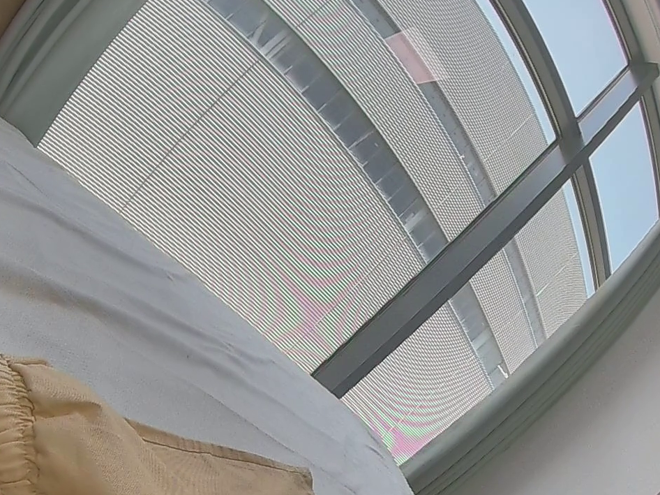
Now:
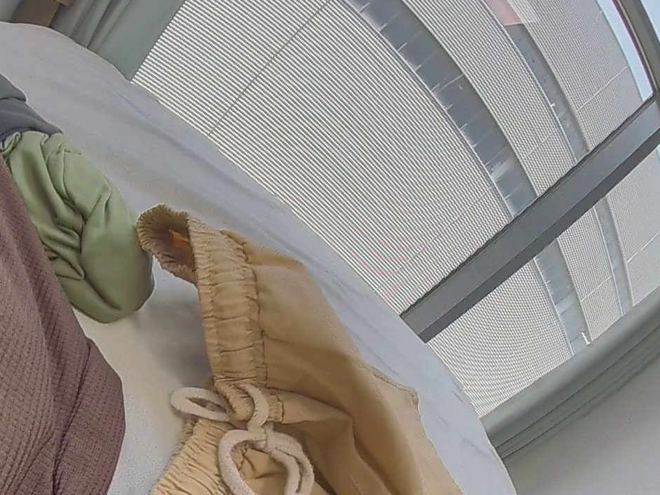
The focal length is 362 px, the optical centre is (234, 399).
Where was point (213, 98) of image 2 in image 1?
[123, 160]
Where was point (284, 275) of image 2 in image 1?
[68, 428]
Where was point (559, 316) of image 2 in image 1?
[476, 352]
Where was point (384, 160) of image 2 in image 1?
[294, 219]
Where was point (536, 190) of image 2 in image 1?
[447, 237]
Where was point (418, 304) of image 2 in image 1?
[335, 356]
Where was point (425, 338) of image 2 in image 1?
[340, 393]
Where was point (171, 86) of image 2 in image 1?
[82, 153]
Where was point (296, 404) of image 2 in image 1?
out of view
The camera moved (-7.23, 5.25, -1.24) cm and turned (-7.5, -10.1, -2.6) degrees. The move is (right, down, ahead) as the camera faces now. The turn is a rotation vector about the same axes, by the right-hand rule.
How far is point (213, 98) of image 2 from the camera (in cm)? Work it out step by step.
Same point in image 1: (123, 160)
Lens distortion: too large to triangulate
Depth ~ 88.8 cm
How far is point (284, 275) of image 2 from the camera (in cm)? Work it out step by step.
Same point in image 1: (68, 428)
Lens distortion: too large to triangulate
Depth ~ 17.7 cm
